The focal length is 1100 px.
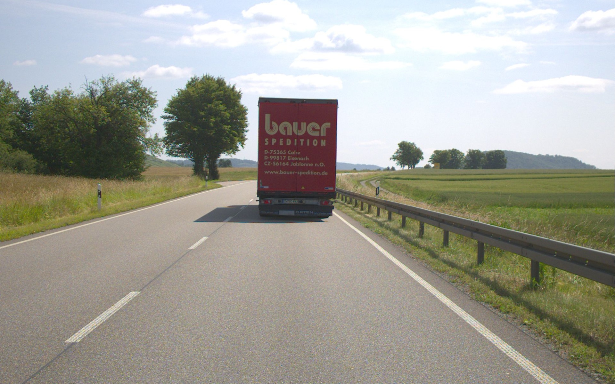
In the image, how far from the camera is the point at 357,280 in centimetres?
1558

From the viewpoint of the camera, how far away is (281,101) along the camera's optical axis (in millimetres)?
34506

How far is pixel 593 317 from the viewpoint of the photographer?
11.1 meters

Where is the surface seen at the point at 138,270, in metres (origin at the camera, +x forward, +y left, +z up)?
(16.72, 2.55, -1.25)

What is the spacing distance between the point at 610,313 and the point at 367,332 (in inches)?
119

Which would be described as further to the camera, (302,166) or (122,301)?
(302,166)

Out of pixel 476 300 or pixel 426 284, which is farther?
pixel 426 284

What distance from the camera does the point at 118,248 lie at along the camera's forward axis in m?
21.5

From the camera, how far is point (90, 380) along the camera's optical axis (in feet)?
26.2

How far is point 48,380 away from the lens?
8.03m

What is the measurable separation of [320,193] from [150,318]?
23.4 metres

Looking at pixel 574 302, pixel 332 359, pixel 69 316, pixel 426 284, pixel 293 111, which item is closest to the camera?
pixel 332 359

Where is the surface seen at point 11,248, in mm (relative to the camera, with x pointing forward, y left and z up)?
(21327, 5710, -1170)

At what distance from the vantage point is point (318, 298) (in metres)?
13.4

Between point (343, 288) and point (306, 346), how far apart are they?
16.3 feet

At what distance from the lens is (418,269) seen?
1771 cm

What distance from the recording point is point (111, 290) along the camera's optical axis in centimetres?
1399

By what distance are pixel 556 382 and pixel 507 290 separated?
612cm

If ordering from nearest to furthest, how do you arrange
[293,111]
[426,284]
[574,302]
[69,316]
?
1. [69,316]
2. [574,302]
3. [426,284]
4. [293,111]

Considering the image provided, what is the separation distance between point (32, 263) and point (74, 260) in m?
0.80

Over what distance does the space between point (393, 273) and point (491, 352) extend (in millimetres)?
7506

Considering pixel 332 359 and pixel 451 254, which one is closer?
pixel 332 359

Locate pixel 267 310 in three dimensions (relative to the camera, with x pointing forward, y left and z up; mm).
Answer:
(12115, 419, -1339)
